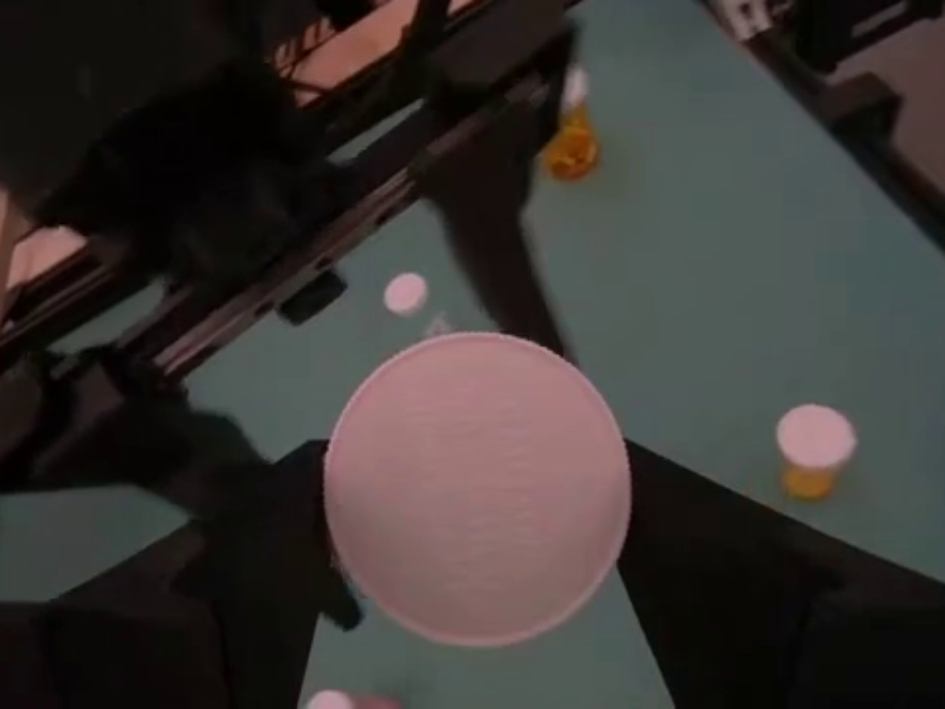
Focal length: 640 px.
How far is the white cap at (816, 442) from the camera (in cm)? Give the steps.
True span ≈ 2.5 cm
Edge pixels: (816, 406), (816, 467)
Apparent span = 467 - 406 = 61 px
Distance = focal length * true span / apparent span = 640 * 2.5 / 61 = 26.2 cm
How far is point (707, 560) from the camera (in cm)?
7.4
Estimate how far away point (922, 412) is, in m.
0.290
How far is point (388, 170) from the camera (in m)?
0.163
